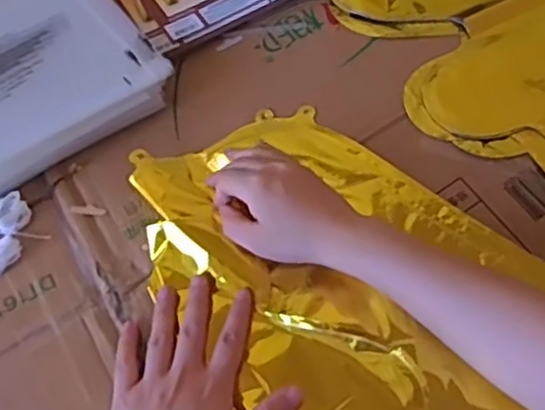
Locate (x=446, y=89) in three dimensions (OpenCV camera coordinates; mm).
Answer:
(155, -103, 577)

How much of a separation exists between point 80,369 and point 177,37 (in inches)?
11.97

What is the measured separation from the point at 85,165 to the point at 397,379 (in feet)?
1.03

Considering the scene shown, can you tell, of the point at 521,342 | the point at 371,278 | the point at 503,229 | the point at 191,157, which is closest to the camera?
the point at 521,342

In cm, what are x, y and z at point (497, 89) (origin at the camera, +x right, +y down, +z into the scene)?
(20.2, -10.3, 57.5)

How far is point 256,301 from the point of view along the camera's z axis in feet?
1.69

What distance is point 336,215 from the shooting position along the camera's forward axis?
48.1 centimetres

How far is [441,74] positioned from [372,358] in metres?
0.27

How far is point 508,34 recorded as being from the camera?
0.59 meters

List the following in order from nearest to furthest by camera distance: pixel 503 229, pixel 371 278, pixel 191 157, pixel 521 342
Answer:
pixel 521 342
pixel 371 278
pixel 503 229
pixel 191 157

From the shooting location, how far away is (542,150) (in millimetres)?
535

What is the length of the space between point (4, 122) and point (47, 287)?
157 millimetres

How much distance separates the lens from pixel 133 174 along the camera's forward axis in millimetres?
557

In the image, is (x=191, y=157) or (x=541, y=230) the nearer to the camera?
(x=541, y=230)

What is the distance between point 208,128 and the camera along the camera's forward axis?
1.947ft

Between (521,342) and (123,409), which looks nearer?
(521,342)

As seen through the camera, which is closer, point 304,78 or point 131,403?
point 131,403

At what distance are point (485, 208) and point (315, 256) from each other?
0.15 meters

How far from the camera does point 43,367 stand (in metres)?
0.51

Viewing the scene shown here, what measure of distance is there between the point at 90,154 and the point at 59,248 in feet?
0.28

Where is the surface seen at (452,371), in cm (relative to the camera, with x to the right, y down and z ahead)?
(12.8, 11.7, 47.4)

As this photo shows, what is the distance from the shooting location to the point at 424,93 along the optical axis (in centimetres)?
57.5

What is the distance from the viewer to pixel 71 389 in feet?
1.63
